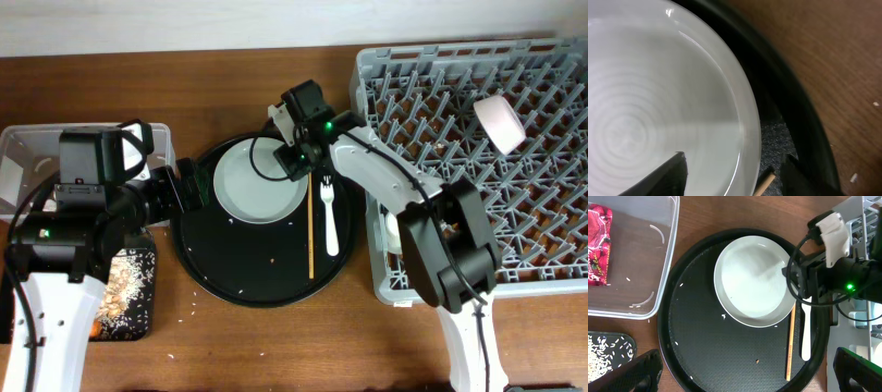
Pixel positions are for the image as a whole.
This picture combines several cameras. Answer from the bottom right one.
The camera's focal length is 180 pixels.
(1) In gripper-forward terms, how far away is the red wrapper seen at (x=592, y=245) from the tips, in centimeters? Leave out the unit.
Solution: 20
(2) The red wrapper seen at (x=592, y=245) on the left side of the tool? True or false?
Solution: true
